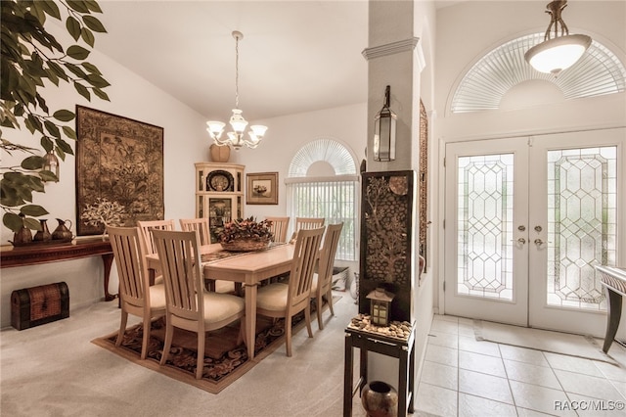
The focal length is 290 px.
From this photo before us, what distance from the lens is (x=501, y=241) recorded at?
126 inches

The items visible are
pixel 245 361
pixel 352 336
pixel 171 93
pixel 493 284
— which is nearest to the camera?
pixel 352 336

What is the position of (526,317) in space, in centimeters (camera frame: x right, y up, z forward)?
(230, -117, 310)

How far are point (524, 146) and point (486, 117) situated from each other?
0.50m

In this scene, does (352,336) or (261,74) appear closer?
(352,336)

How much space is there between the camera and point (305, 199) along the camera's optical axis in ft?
16.7

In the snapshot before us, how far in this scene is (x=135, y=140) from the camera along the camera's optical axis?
169 inches

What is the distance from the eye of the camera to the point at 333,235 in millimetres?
2902

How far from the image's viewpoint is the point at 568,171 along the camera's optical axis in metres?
2.95

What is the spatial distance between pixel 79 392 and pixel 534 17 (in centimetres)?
514

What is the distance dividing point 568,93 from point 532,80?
1.18 ft

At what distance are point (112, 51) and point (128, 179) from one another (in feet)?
5.60

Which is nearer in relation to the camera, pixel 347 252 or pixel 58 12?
pixel 58 12

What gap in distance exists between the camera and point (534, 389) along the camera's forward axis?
2092 millimetres

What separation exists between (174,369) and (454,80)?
4.03m

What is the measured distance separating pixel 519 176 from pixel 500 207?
0.37 meters

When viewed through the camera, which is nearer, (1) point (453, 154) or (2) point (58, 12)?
(2) point (58, 12)

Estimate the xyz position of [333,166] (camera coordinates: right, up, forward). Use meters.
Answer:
(0.34, 0.70, 4.88)

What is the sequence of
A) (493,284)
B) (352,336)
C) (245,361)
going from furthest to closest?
(493,284) → (245,361) → (352,336)

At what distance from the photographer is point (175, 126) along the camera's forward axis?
16.1ft

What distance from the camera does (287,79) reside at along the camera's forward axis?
411 cm

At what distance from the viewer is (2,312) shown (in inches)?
121

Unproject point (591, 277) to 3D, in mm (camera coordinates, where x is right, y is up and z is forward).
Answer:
(2792, -692, 2893)
